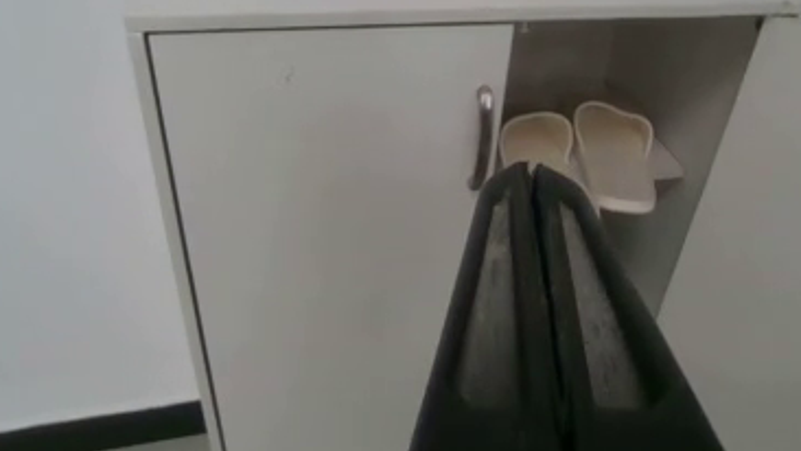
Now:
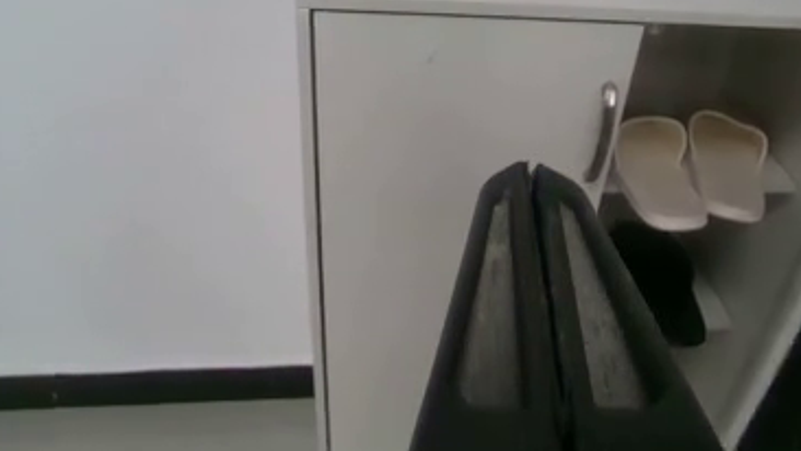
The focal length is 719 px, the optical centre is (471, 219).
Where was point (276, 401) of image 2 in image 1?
[167, 442]
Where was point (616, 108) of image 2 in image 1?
[493, 110]
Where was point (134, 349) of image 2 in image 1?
[7, 406]
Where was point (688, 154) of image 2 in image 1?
[575, 148]
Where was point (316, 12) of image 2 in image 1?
[151, 35]
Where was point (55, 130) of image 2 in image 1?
out of view
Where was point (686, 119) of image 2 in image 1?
[569, 112]
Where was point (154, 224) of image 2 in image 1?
[12, 270]
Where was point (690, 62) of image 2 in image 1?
[572, 52]
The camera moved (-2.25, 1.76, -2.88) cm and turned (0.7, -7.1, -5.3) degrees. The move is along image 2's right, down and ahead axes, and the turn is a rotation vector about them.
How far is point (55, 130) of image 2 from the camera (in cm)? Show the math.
Same point in image 1: out of view, so can't triangulate
Estimated depth ≈ 77.0 cm
